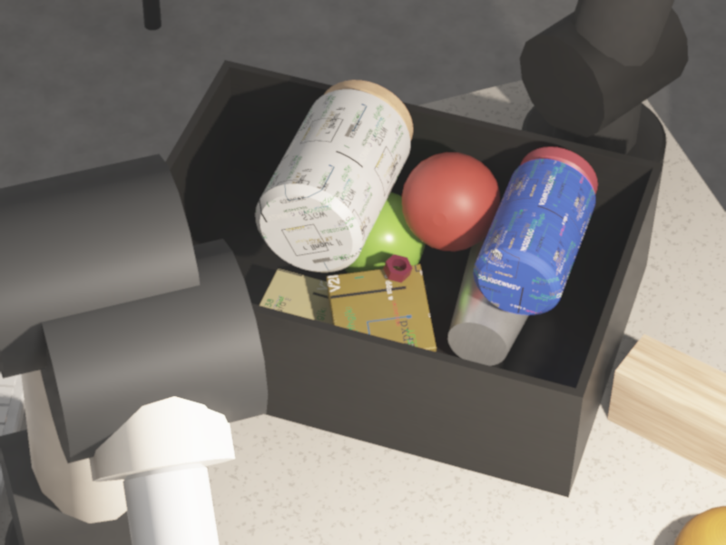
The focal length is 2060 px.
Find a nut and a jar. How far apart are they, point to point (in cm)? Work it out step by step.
Nut: at (400, 263), depth ~ 166.0 cm
Jar: at (536, 232), depth ~ 158.7 cm
Difference in the image plane ~ 10.6 cm
Depth difference = 166.0 - 158.7 = 7.3 cm
Straight-line distance = sqrt(difference in the image plane**2 + depth difference**2) = sqrt(10.6**2 + 7.3**2) = 12.9 cm
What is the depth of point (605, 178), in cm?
169.1
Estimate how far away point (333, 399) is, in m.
1.596
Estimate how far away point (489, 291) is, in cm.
160.6
